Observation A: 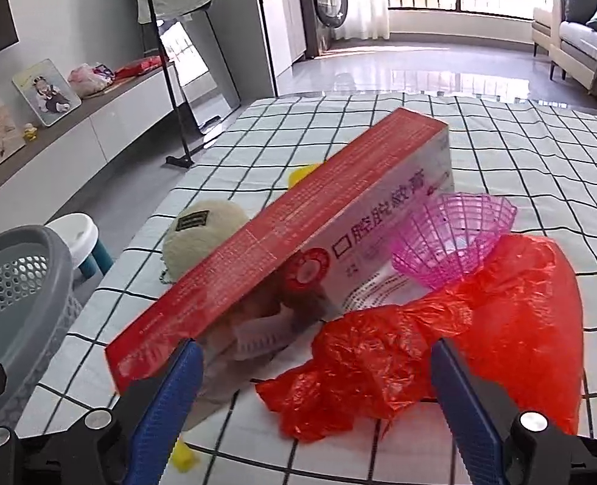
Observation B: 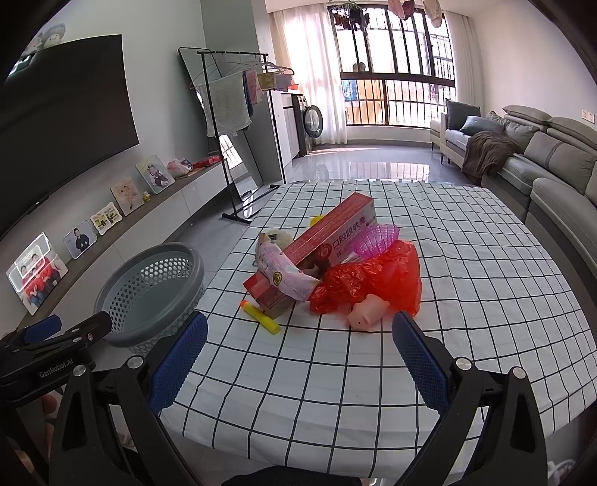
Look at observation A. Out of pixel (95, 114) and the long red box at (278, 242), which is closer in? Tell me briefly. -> The long red box at (278, 242) is in front.
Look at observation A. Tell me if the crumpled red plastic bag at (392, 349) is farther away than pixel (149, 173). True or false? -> false
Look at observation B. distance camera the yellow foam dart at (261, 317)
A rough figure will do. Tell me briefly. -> Roughly 283 millimeters.
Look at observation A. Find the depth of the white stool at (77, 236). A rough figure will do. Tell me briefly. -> 804 millimeters.
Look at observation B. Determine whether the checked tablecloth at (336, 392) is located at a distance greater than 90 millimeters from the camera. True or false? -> true
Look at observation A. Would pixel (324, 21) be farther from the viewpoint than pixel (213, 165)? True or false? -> true
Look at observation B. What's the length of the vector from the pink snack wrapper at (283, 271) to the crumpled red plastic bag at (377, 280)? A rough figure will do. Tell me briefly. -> Estimated: 107 millimeters.
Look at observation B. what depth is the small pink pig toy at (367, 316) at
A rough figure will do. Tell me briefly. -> It's about 239 millimeters away.
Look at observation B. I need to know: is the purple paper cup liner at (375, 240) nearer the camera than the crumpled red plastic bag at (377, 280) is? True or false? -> false
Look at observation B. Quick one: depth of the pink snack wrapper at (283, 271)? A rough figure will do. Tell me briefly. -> Roughly 242 millimeters.
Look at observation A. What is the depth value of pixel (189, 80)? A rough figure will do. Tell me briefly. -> Roughly 1614 millimeters from the viewpoint.
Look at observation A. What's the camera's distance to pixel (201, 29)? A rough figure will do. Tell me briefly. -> The depth is 1644 millimeters.
